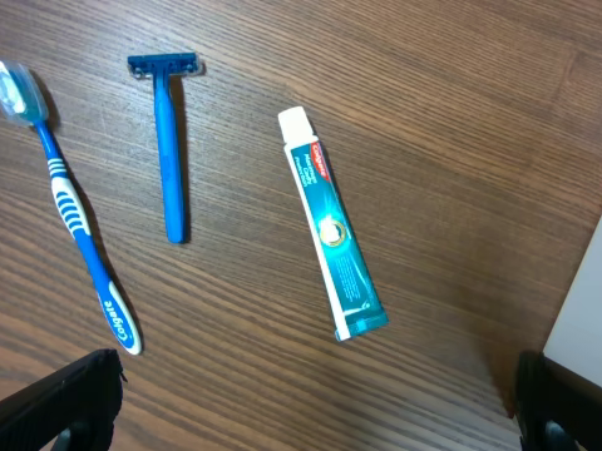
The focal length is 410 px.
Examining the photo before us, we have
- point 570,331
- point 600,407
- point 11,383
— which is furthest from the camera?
point 11,383

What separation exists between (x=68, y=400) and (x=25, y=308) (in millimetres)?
225

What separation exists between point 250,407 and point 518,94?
26.4 centimetres

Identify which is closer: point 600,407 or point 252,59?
point 600,407

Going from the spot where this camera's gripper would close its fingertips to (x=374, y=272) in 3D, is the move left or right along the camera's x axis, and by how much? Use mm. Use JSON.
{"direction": "right", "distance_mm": 43}

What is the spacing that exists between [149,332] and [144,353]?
0.047ft

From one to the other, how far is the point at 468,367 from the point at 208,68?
25.2cm

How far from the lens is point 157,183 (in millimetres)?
256

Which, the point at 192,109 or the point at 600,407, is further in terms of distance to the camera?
the point at 192,109

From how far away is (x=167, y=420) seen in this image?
265 millimetres

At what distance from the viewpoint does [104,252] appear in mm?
259

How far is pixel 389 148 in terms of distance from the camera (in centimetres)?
25.3

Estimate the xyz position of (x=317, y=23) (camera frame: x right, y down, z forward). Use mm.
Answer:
(11, -124, 249)

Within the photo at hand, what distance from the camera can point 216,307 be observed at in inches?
10.25

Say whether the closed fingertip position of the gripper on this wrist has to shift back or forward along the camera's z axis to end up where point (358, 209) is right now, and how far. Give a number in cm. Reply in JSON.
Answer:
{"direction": "forward", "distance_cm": 16.1}

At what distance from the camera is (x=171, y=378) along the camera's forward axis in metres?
0.263

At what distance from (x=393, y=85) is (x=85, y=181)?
0.199 metres

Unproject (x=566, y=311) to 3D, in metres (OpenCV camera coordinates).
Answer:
(0.170, 0.055, 0.251)

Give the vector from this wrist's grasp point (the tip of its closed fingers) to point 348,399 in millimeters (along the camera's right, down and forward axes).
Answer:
(27, 79, 168)

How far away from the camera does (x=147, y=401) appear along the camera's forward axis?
10.40 inches

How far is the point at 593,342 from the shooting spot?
220 millimetres

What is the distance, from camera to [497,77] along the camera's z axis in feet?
0.821

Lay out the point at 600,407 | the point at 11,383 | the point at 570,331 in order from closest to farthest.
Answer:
the point at 600,407 < the point at 570,331 < the point at 11,383

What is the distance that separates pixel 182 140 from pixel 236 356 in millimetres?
140

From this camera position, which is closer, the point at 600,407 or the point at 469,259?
the point at 600,407

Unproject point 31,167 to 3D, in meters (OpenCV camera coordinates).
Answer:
(-0.165, -0.036, 0.256)

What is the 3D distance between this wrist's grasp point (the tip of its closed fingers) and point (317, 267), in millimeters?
163
